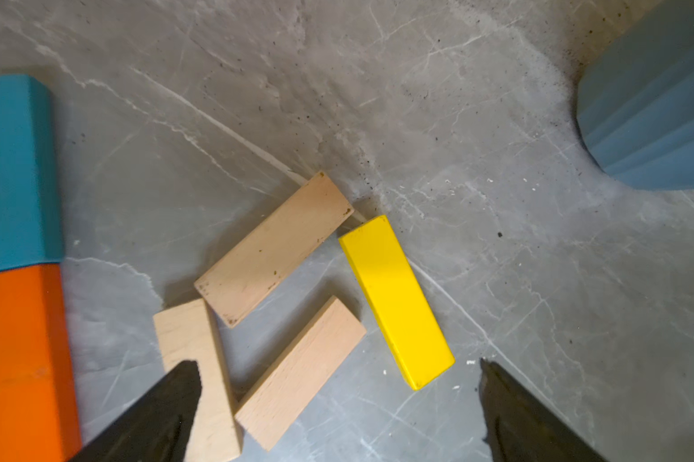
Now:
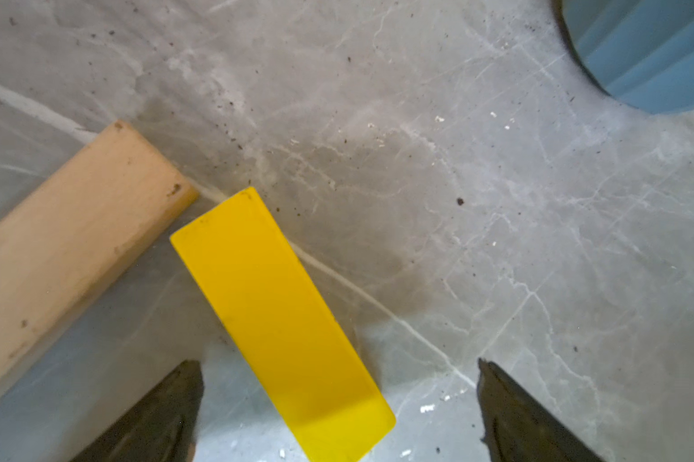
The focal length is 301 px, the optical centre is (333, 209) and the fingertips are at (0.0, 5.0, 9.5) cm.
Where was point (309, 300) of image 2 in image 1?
[411, 283]
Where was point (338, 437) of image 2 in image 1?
[423, 362]
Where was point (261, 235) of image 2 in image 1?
[388, 243]
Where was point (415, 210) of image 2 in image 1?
[471, 237]
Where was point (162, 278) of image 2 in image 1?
[326, 260]
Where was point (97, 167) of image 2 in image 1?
[311, 195]
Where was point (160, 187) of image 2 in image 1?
[340, 209]
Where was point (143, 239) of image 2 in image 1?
[327, 236]
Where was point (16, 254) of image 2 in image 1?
[272, 236]
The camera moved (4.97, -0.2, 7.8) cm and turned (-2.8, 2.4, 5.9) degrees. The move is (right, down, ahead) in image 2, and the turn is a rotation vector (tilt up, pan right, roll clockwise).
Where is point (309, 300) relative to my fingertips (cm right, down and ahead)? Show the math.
In image 1: (411, 283)
Lens distortion: small
Without the rotation = (411, 283) rotated by (2.8, -2.4, -5.9) degrees = (403, 259)
Parallax in x = 403 - 309 = 94 px
Pixels from centre = 403 - 333 = 70 px
Depth = (focal length * move right - pixels from centre * move ahead) / parallax = (301 * 4.97 - 70 * 7.8) / 94 = (1495.97 - 546) / 94 = 949.97 / 94 = 10.1 cm
Right of the camera ~ -0.8 cm
Down from the camera ~ 2.9 cm
Offset = (right, down, depth) - fingertips = (-0.8, 2.9, 10.1) - (0.0, 5.0, 9.5) = (-0.8, -2.1, 0.6) cm
Would closing now pinch that exact spot? maybe
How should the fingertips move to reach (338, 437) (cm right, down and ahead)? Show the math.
In image 1: (423, 362)
Lens distortion: small
Without the rotation = (423, 362) rotated by (2.8, -2.4, -5.9) degrees = (422, 333)
Parallax in y = 333 - 437 = -104 px
Pixels from centre = 333 - 209 = 124 px
Depth = (focal length * move down - pixels from centre * move ahead) / parallax = (301 * (-0.2) - 124 * 7.8) / (-104) = (-60.2 - 967.2) / (-104) = -1027.4 / (-104) = 9.9 cm
Right of the camera ~ 0.1 cm
Down from the camera ~ 7.0 cm
Offset = (right, down, depth) - fingertips = (0.1, 7.0, 9.9) - (0.0, 5.0, 9.5) = (0.1, 2.0, 0.4) cm
Would closing now pinch that exact spot? no
